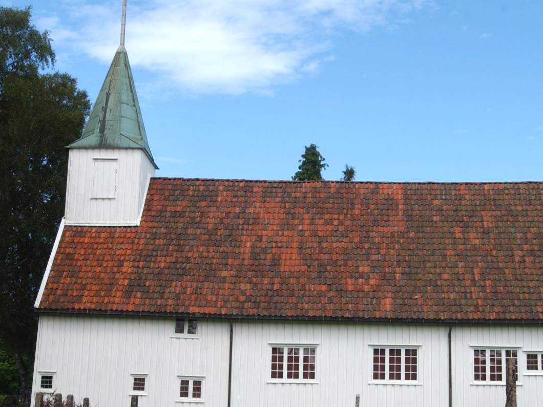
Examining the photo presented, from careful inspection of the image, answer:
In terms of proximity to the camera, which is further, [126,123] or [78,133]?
[78,133]

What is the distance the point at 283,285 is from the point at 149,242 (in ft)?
16.5

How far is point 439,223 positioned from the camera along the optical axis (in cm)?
3007

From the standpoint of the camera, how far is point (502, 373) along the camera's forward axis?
26930 millimetres

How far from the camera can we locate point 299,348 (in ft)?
90.8

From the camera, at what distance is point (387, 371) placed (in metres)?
27.3

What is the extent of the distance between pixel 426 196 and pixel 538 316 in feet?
21.5

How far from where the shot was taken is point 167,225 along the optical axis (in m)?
30.6

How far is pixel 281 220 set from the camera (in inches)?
1208

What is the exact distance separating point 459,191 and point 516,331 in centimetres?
634

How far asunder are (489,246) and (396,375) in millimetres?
5553

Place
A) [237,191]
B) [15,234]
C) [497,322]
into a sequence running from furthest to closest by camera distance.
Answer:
[15,234] → [237,191] → [497,322]

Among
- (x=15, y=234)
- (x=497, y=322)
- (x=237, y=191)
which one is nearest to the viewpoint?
(x=497, y=322)

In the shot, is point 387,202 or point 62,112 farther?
point 62,112

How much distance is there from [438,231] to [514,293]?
364 centimetres

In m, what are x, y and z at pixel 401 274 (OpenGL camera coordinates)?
(4.29, -2.35, -28.37)

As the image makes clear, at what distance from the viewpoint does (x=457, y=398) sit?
88.2 ft

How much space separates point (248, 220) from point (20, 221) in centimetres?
1158

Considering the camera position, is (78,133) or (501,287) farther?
(78,133)

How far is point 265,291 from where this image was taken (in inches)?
1109

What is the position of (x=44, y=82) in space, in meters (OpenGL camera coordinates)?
(-9.85, 5.29, -38.53)

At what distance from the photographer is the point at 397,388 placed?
89.1 ft

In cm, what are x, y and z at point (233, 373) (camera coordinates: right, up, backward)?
(-118, -541, -2766)
